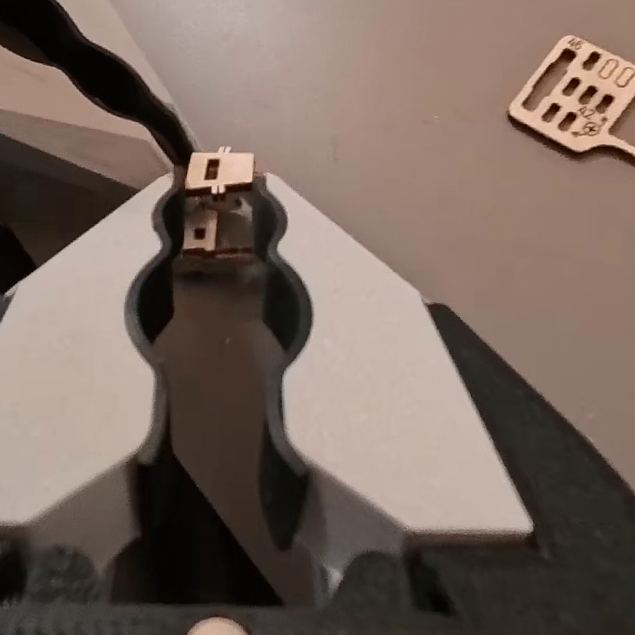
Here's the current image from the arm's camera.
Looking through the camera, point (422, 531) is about 6.9 cm away.
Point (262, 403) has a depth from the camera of 16.5 cm.
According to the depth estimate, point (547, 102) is 16.9 cm from the camera.
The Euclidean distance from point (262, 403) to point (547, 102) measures 11.0 cm.
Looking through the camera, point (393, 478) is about 7.4 cm away.
